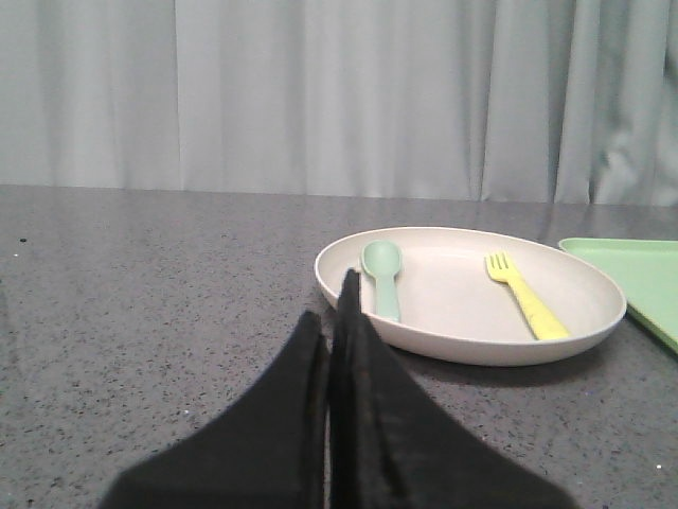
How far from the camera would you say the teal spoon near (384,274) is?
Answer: About 43.7 cm
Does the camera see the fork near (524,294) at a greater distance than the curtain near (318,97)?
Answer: No
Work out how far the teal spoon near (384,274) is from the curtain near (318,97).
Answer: About 38.0 cm
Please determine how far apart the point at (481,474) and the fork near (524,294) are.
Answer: About 37.0 cm
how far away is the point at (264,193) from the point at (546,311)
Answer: About 48.5 cm
